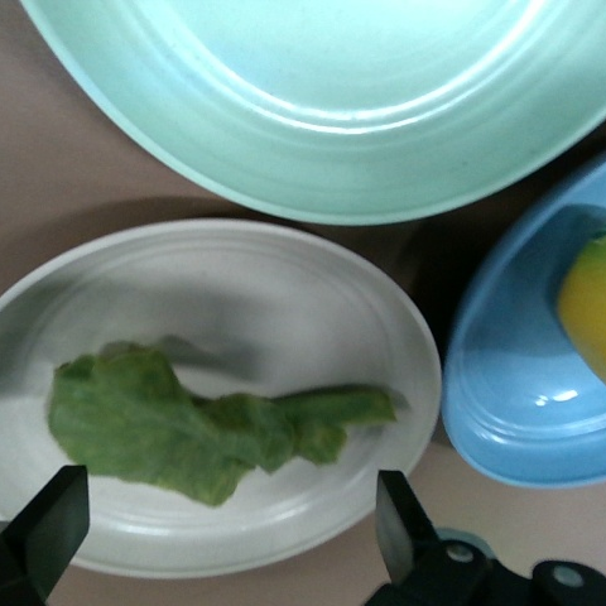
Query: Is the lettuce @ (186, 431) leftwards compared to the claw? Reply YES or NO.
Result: YES
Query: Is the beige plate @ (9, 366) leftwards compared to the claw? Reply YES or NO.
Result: YES
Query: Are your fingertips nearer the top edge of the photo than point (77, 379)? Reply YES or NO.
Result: NO.
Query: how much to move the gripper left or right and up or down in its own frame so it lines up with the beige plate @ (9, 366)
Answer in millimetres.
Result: The in-plane displacement from the gripper axis to the beige plate @ (9, 366) amounts to 85 mm left and 39 mm up.
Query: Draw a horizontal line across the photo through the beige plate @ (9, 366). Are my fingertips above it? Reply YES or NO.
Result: NO.
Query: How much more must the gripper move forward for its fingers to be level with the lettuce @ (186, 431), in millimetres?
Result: The axial distance from the jaws to the lettuce @ (186, 431) is 39 mm.
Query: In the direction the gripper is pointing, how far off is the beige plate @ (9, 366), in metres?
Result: The axial distance from the jaws to the beige plate @ (9, 366) is 0.022 m.
